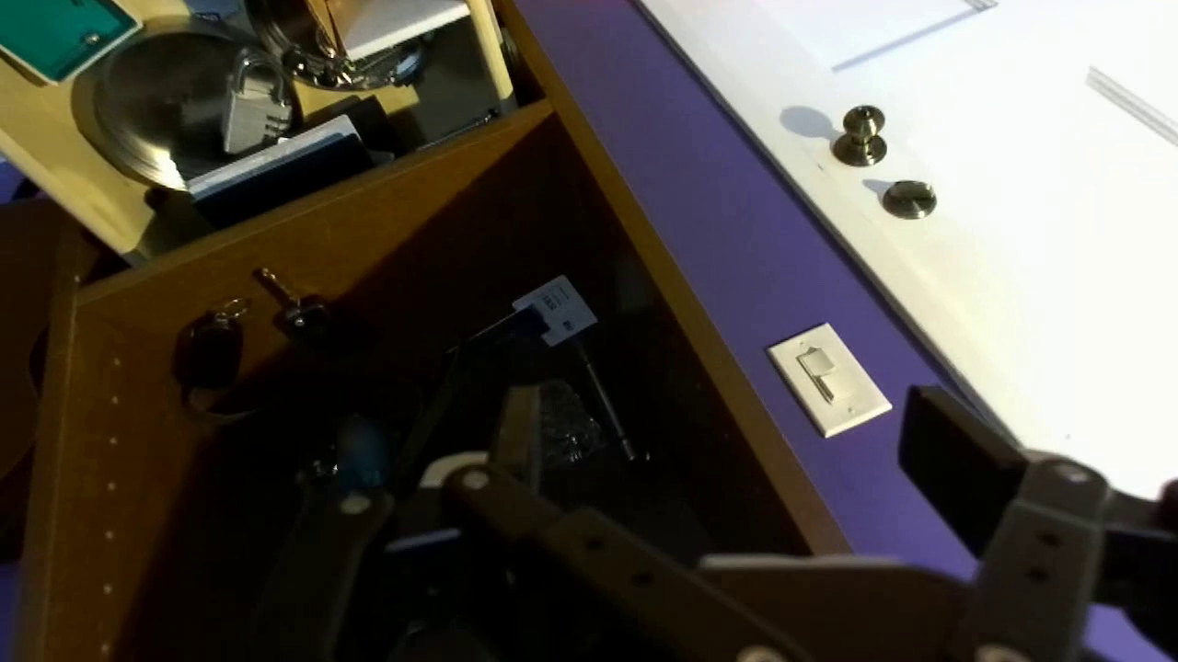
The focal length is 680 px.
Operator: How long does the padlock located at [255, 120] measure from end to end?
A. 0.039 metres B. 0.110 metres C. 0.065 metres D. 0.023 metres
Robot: C
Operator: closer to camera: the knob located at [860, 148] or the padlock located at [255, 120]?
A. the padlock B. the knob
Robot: A
